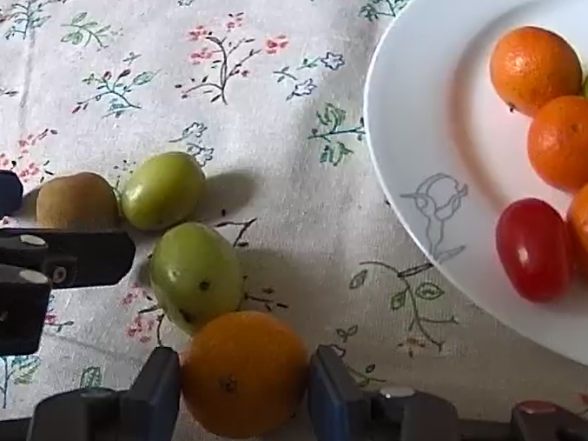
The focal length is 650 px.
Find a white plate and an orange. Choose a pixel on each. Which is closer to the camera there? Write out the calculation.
White plate: pixel (447, 147), depth ≈ 20.4 cm
Orange: pixel (245, 366), depth ≈ 13.6 cm
Comparison: 13.6 < 20.4
Closer to the camera: orange
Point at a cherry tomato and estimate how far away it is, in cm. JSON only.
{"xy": [530, 233], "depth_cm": 15.6}
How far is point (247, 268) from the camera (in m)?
0.21
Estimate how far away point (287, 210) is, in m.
0.22
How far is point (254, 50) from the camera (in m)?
0.27
